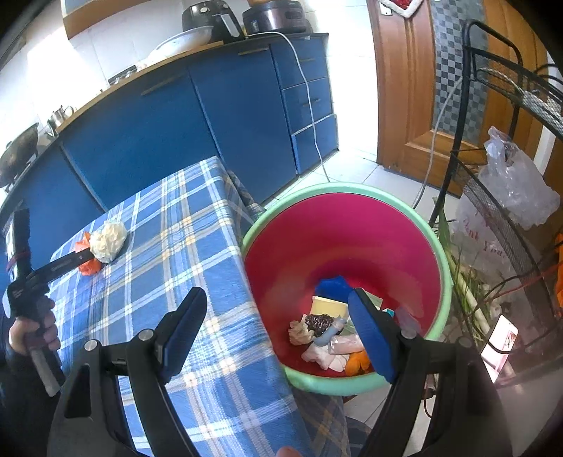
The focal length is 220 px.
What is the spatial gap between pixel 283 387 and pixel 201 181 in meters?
0.31

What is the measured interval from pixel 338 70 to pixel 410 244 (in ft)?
3.65

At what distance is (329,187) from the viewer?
0.908ft

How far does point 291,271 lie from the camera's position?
0.35 m

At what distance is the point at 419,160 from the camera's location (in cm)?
88.7

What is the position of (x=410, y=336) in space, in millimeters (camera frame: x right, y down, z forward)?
(51, 41, 66)

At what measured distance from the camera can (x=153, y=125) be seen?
0.53 m

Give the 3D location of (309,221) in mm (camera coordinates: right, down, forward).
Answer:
(44, -16, 306)

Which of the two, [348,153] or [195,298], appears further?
[348,153]

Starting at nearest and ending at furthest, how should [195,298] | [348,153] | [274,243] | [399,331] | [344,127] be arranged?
1. [399,331]
2. [195,298]
3. [274,243]
4. [344,127]
5. [348,153]

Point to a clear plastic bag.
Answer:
[517, 183]

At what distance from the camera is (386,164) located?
107.5 cm

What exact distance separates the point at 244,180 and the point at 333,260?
25.90 inches

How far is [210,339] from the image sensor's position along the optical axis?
159mm

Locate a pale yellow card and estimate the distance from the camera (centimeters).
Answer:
(327,307), 40.2 centimeters

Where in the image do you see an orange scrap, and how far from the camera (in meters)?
[357, 362], 0.300 meters

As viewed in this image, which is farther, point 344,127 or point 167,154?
point 344,127

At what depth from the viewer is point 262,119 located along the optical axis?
82.4 centimetres

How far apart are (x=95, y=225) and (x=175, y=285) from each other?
13.40 inches

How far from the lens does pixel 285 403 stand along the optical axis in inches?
4.58
